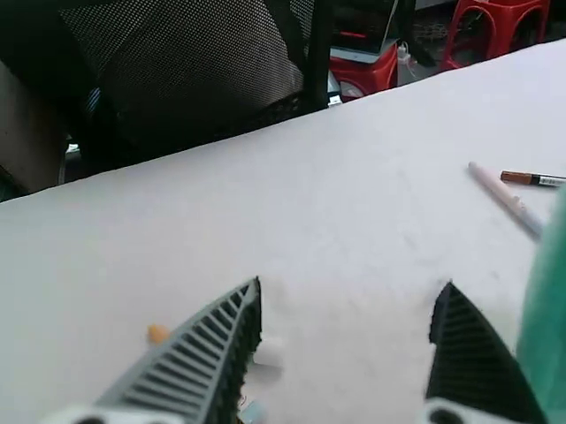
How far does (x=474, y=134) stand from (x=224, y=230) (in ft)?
0.832

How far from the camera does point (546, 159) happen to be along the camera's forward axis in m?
0.357

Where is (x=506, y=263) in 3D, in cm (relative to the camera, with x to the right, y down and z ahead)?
(17.2, 4.1, 30.0)

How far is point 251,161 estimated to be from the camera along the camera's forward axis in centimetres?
38.7

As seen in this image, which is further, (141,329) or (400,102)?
(400,102)

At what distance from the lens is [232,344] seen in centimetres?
10.1

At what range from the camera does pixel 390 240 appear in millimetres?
321

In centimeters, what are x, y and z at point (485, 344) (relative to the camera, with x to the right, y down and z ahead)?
(5.2, 3.4, 9.9)

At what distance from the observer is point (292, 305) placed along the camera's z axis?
293 mm

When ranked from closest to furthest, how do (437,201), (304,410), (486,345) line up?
(486,345) → (304,410) → (437,201)

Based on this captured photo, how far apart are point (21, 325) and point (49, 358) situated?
1.57 inches

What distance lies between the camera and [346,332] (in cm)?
27.8

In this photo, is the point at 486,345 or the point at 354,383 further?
the point at 354,383

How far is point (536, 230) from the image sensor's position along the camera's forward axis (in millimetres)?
313

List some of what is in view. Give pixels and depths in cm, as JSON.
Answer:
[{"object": "brown pen", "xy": [533, 180], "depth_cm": 33.9}, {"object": "pale pen", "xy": [507, 198], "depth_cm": 33.2}]

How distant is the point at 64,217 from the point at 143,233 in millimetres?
80

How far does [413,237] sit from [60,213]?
1.015 feet

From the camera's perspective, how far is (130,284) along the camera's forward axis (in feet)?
1.033
